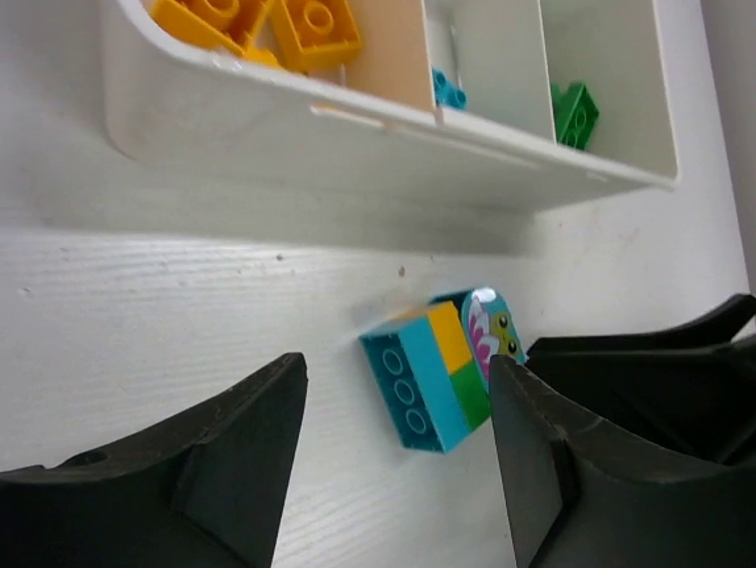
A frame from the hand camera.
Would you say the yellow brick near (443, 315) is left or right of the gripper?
right
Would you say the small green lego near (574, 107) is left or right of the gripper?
right
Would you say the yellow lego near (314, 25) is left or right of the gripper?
left
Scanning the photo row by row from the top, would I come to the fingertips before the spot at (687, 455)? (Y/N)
Y
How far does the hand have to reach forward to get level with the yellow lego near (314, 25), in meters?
roughly 0.165m
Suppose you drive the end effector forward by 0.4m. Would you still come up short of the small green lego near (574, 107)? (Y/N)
N
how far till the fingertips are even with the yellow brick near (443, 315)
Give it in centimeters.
roughly 7.4cm
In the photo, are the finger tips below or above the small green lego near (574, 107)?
below
